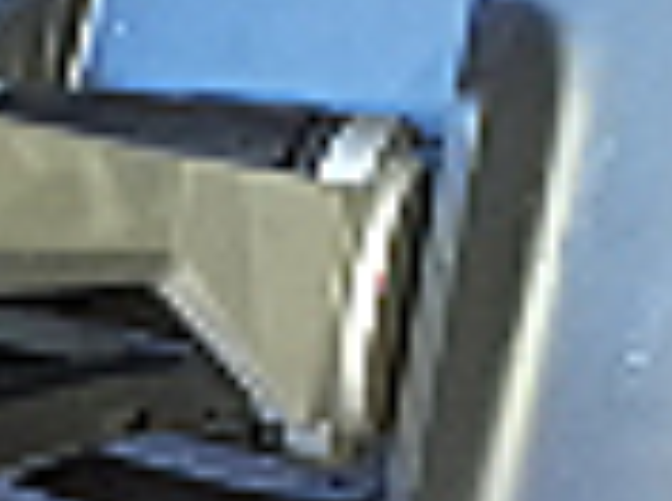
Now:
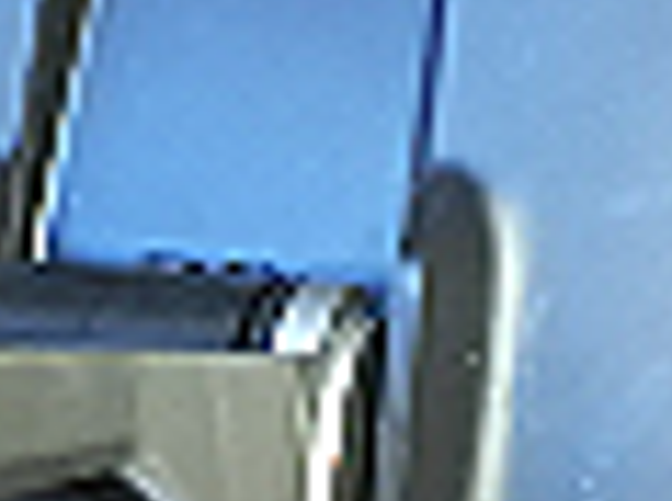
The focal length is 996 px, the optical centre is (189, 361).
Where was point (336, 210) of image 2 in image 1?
[391, 48]
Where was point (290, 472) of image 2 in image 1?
[328, 306]
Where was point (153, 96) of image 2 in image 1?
out of view
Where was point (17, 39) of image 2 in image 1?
out of view
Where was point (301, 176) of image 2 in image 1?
[357, 9]
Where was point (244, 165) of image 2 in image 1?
out of view
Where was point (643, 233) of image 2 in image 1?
out of view
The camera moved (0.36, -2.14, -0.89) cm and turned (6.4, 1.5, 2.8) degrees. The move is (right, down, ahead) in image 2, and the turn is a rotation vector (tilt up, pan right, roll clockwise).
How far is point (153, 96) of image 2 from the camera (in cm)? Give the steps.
Match in image 1: out of view, so can't triangulate
Estimated depth: about 47.9 cm
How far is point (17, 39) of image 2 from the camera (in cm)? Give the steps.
Match in image 1: out of view, so can't triangulate
Estimated depth: about 47.9 cm
